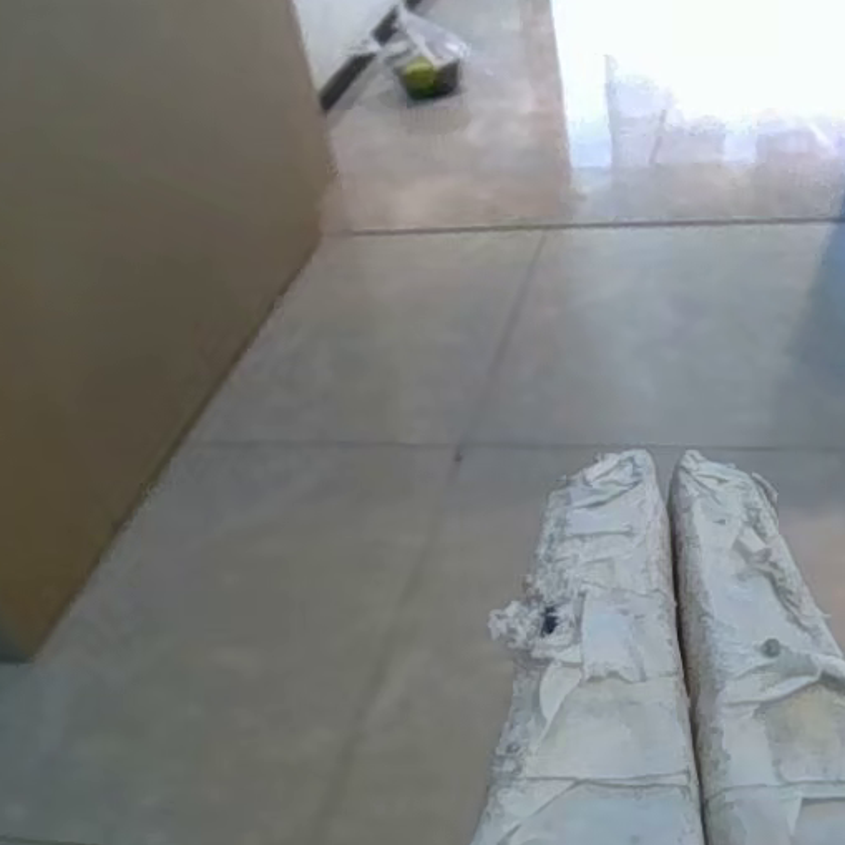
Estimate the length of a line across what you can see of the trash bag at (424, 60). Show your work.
True size: about 17.2 cm
Edge pixels: (388, 41), (459, 80)
Size in pixels = sqrt((459 - 388)^2 + (80 - 41)^2) = 81 px
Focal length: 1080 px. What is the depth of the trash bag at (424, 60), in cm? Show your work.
Distance = focal length * true size / size in pixels = 1080 * 17.2 / 81 = 229.3 cm
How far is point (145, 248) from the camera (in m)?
1.356
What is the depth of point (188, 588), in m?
1.231
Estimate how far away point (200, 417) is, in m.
1.493
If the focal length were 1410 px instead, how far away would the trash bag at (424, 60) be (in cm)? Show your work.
Distance = focal length * true size / size in pixels = 1410 * 17.2 / 81 = 299.4 cm
